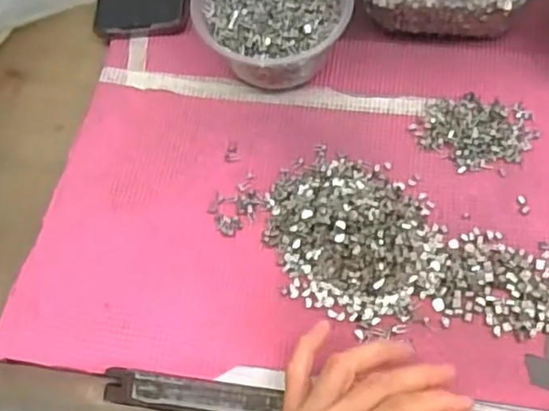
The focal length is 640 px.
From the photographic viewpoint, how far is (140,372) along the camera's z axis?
400 mm

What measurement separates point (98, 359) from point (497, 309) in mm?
256

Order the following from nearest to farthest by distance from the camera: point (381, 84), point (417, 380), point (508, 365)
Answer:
point (417, 380) → point (508, 365) → point (381, 84)

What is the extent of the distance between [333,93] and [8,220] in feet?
0.845

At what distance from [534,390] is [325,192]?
0.601 feet

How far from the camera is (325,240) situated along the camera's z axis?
41.9 centimetres

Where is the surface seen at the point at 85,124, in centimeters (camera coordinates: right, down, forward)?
(-14.2, -6.1, 50.3)

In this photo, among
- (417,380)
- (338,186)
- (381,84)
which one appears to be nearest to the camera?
(417,380)

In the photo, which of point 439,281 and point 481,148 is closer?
point 439,281

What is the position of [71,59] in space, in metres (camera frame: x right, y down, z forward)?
(-0.165, -0.120, 0.550)

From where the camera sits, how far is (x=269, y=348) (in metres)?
0.403

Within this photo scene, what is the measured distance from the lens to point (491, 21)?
477mm

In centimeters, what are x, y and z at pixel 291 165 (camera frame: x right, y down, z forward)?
(1.3, -2.9, 46.4)

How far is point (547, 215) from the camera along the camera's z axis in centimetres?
42.7

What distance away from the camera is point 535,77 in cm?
48.6

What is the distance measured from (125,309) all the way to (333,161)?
0.578 feet

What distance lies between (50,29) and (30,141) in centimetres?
10.9

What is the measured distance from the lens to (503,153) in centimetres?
44.9

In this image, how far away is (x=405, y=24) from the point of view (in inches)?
19.51

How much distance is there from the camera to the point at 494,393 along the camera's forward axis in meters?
0.375

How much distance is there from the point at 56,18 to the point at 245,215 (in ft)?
0.851

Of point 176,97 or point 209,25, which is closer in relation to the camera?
point 209,25
